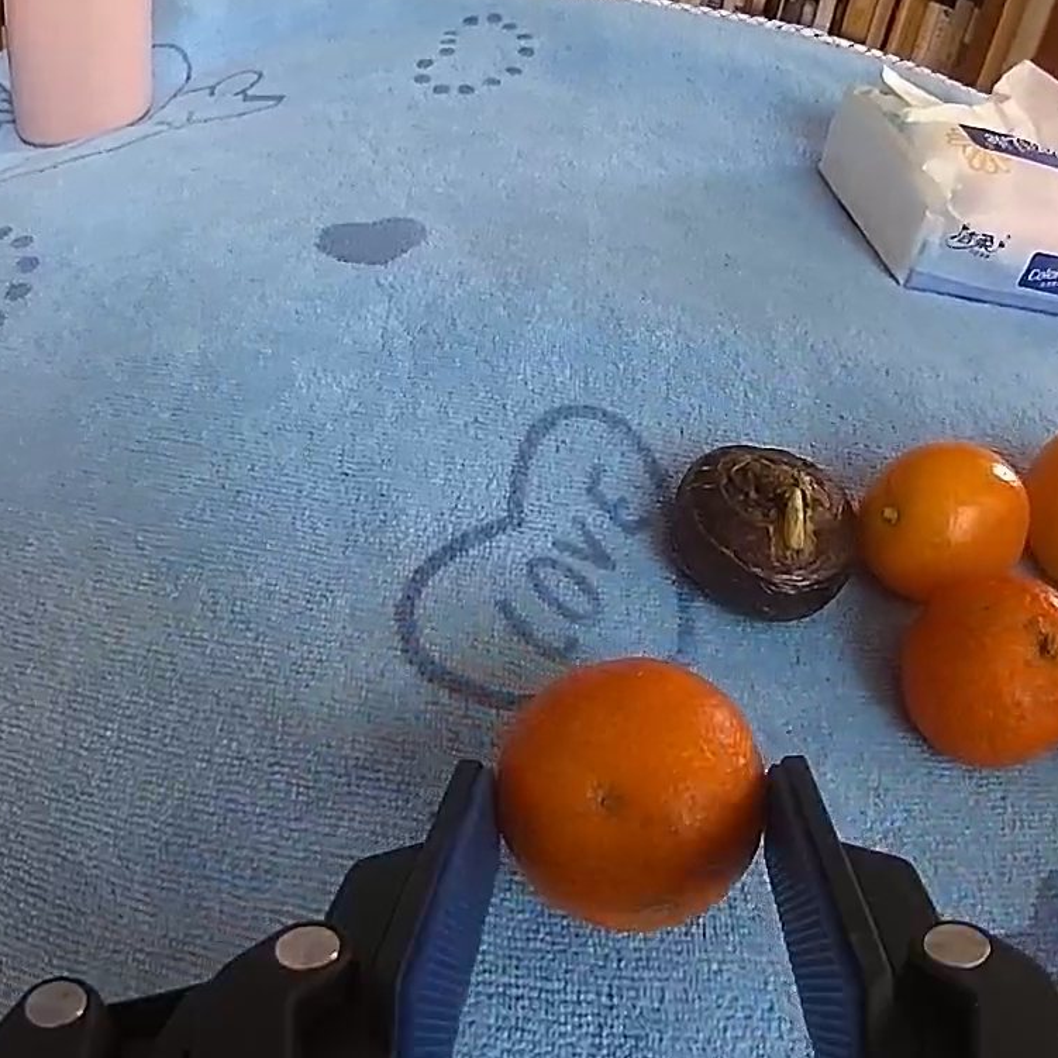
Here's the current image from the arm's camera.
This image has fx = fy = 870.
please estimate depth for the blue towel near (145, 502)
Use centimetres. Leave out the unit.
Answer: 16.0
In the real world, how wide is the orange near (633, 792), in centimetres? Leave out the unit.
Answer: 3.6
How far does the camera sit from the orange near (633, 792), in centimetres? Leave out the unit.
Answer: 10.8
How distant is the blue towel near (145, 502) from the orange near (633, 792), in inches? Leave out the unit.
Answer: 4.8
